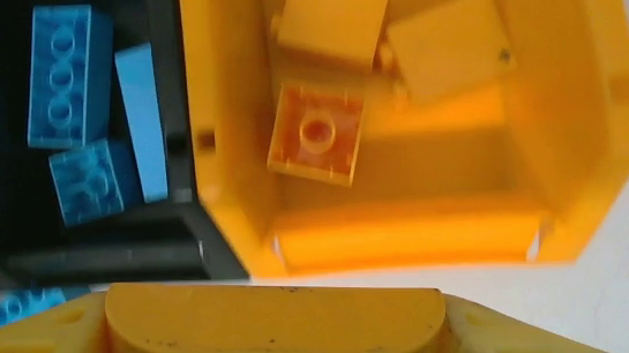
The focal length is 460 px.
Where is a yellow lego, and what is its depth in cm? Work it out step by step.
Pixel: (334, 12)
Edges: (285, 3), (382, 25)
Size in the image = √((382 − 285)² + (25 − 3)²) = 99 px
Actual size ≈ 3.9 cm
Distance from the camera = focal length × actual size / size in the image = 460 × 3.9 / 99 = 18.1 cm
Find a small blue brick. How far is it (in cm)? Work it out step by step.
Pixel: (72, 35)
Edges: (67, 148), (73, 6)
Size in the image = √((73 − 67)² + (148 − 6)²) = 142 px
Actual size ≈ 6.6 cm
Distance from the camera = focal length × actual size / size in the image = 460 × 6.6 / 142 = 21.4 cm
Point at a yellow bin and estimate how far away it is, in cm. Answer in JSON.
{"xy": [503, 170], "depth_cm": 18.9}
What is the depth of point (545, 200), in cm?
15.6
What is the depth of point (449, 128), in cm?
19.4
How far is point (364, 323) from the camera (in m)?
0.081
